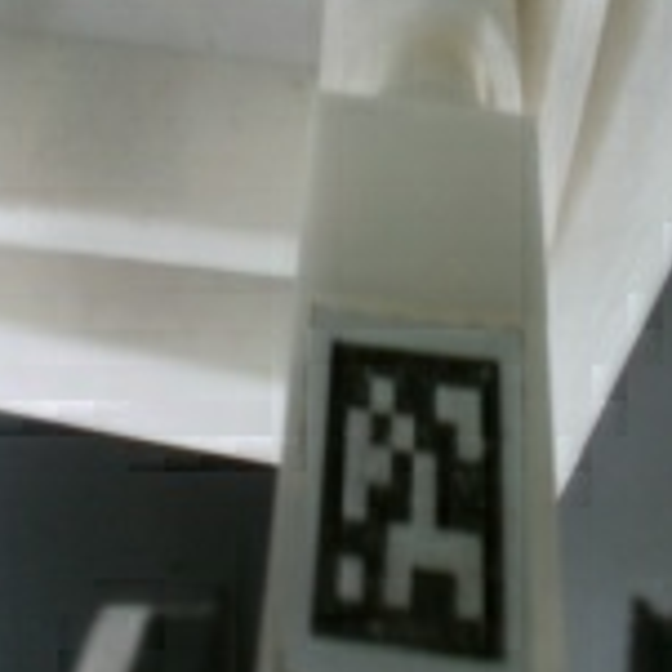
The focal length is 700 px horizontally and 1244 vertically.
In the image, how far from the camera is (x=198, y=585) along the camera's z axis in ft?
0.915

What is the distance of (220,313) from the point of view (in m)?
0.156

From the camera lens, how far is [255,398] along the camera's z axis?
0.508 feet

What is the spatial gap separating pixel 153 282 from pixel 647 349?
5.05 inches

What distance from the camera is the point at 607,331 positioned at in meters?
0.137

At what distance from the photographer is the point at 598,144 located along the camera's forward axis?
114 millimetres

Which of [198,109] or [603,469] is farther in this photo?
[603,469]

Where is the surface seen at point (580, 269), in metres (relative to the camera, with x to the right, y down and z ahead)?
(0.046, -0.007, 0.129)

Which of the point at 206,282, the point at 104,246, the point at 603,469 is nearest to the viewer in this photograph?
the point at 104,246

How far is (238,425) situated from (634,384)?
0.113m

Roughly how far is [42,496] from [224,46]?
146 millimetres

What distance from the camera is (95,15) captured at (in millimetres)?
143

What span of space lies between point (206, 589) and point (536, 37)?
202 millimetres

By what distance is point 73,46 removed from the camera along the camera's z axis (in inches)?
5.74

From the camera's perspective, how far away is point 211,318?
156 mm

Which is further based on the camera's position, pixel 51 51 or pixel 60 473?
pixel 60 473

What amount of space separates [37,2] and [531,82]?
0.096 m

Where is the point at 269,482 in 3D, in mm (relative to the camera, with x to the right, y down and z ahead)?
(-22, 27, 236)

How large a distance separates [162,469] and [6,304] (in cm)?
9.0

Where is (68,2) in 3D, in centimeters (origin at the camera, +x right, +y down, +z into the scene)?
(-5.2, -3.7, 14.2)

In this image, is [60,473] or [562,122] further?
[60,473]

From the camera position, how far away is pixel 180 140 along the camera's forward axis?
0.138 meters

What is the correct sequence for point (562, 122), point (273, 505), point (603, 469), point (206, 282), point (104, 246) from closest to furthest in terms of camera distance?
1. point (562, 122)
2. point (104, 246)
3. point (206, 282)
4. point (603, 469)
5. point (273, 505)
